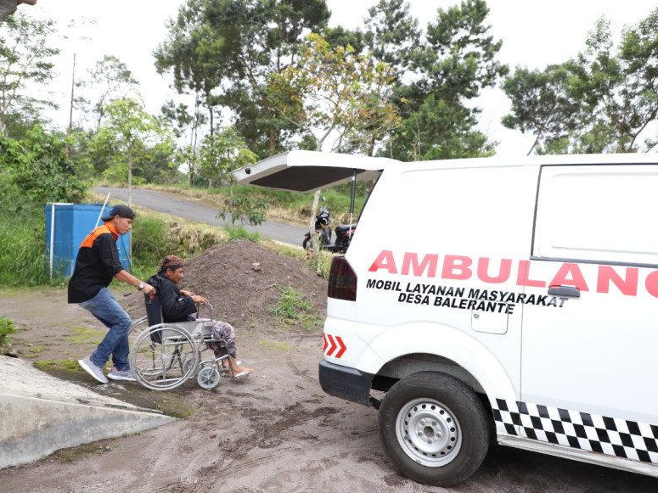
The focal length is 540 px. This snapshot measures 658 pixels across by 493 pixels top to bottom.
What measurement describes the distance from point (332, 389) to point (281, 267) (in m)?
6.07

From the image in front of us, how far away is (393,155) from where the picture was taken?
25.1 metres

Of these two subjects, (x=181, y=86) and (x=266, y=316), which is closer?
(x=266, y=316)

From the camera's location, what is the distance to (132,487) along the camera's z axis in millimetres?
3408

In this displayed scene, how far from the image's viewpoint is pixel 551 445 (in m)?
3.08

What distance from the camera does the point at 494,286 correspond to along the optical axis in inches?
128

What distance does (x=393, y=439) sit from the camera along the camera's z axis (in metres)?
3.55

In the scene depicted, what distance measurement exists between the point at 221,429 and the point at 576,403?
107 inches

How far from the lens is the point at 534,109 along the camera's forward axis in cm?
3084

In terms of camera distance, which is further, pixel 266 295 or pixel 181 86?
pixel 181 86

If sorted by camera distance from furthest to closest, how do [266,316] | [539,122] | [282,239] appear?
[539,122] > [282,239] > [266,316]

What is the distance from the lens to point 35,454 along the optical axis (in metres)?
3.75

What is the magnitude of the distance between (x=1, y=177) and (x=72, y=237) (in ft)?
34.6

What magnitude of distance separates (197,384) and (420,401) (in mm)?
2854

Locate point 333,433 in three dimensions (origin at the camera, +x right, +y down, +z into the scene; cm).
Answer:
(4, 152, 434)

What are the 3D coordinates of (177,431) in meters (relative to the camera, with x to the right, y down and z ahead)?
(-1.21, 1.47, 4.28)

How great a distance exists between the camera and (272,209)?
83.5 feet

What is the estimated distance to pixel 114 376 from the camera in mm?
5239

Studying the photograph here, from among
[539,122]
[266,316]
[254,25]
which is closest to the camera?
[266,316]

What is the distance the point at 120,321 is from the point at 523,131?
101 feet

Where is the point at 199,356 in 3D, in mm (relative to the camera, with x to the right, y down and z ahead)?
(-1260, 1072, 5223)

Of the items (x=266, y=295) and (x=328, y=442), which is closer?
(x=328, y=442)

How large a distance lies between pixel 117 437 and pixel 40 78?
70.8 feet
